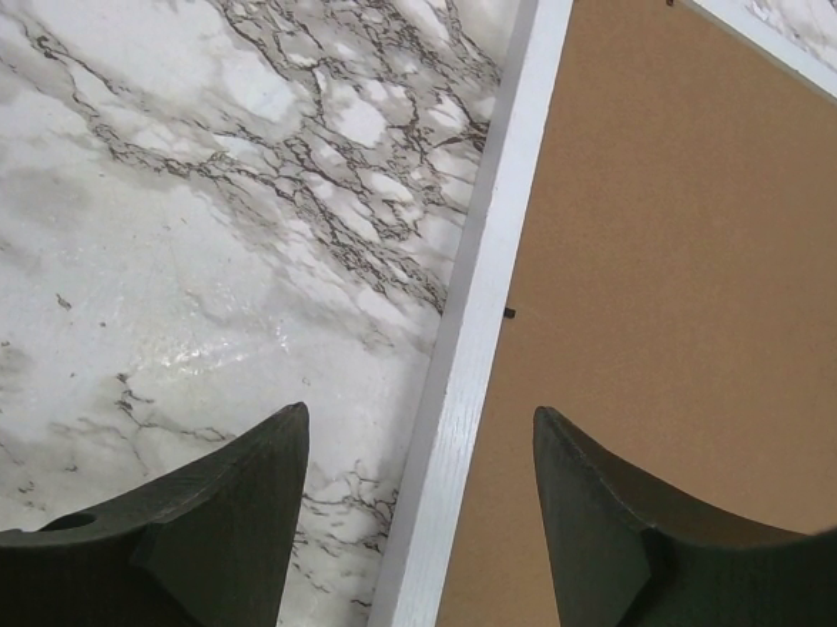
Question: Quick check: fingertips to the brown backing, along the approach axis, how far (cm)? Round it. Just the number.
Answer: 13

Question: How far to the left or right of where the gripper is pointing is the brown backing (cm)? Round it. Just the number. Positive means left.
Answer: -14

